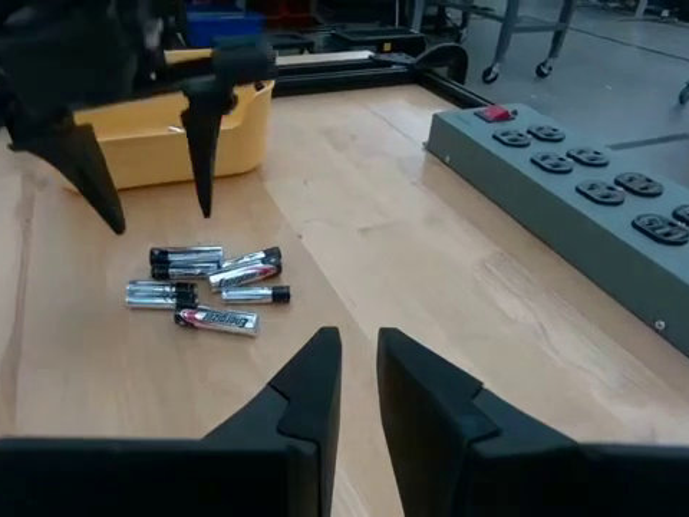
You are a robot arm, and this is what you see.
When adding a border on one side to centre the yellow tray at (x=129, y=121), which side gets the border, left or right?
left
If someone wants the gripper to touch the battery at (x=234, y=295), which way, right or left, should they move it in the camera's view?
left
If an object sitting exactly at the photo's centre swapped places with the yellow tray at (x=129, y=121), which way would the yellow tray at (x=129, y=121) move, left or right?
right
